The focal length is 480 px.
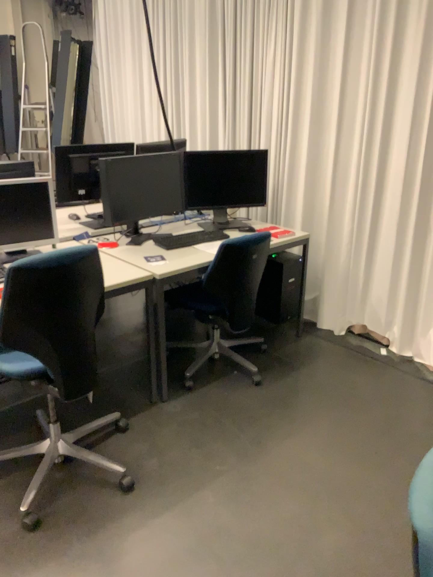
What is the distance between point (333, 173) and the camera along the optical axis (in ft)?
10.1

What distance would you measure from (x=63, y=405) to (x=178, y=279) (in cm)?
86

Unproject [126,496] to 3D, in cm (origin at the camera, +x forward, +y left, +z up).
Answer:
(195, 36, -86)

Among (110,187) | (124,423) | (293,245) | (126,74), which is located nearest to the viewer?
(124,423)

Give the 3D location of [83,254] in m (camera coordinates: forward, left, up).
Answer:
(1.73, 0.47, 0.10)

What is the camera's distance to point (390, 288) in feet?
9.77

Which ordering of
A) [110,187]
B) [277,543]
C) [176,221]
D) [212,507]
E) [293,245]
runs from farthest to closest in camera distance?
[176,221] → [293,245] → [110,187] → [212,507] → [277,543]

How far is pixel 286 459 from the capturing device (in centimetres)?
217

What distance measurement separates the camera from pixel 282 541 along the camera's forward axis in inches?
69.1

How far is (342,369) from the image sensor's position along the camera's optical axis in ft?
9.58

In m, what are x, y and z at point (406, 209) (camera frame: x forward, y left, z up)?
(2.77, -1.09, 0.42)

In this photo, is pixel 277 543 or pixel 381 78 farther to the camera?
pixel 381 78

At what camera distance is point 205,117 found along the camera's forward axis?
386 cm

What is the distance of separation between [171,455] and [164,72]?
10.5 ft

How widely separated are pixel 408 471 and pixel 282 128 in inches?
88.2

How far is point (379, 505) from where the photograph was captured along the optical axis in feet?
6.33

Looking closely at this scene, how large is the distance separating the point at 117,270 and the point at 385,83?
180 cm

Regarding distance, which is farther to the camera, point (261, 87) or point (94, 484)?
point (261, 87)

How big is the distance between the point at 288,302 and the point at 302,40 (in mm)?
1654

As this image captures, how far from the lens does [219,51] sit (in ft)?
11.8

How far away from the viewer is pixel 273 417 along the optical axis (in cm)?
246

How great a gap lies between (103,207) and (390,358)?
6.50 feet

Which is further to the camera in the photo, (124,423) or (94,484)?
(124,423)
